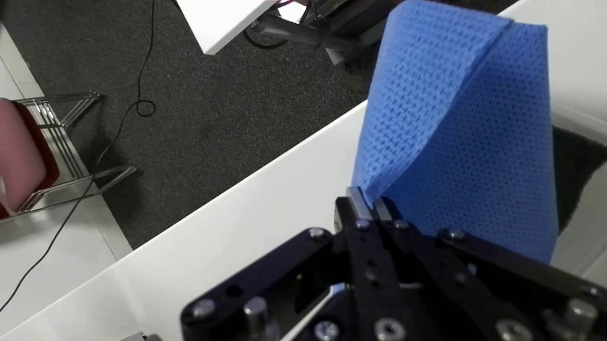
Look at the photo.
(1) Quick one: depth of pixel 212,130 (mm)? No need to be exact. Answer in a sentence.
Solution: That's 1515 millimeters.
(2) please estimate depth for pixel 566,17
Answer in mm. No need to be exact. Tell me briefly.
Solution: 253 millimeters, roughly.
(3) What depth would a depth sensor at the camera report for pixel 24,212 (mm)? No need to be exact. Answer in a sentence.
Solution: Pixel 24,212 sits about 1592 millimeters away.
(4) Farther one, pixel 240,273 or pixel 366,21? Tell me briefly.
Solution: pixel 366,21
